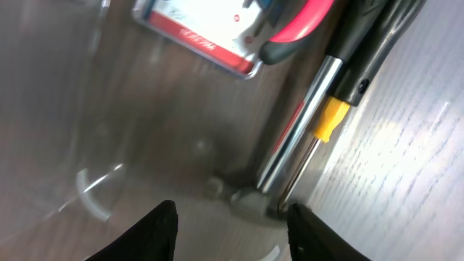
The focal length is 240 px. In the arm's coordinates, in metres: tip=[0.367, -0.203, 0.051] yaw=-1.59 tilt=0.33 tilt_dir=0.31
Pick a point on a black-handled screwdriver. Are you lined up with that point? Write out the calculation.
Black-handled screwdriver: at (400, 11)
Spot straight below the gripper: (242, 169)
Gap right in the picture ≈ 0.074 m
Gap up in the picture ≈ 0.087 m
Picture right, in the arm's axes = (cos(yaw), sin(yaw)) = (cos(-1.59), sin(-1.59)) = (-0.019, -1.000)
Picture up, in the arm's axes = (-sin(yaw), cos(yaw)) = (1.000, -0.019)
Move = gap right × picture right + gap up × picture up = 0.074 × (-0.019, -1.000) + 0.087 × (1.000, -0.019) = (0.086, -0.076) m
Target = tip + move = (0.367, -0.203) + (0.086, -0.076) = (0.453, -0.279) m
Distance to move = √(0.086² + (-0.076)²) = 0.115 m
Lined up (within 0.02 m)? 0.115 ≥ 0.02, so no
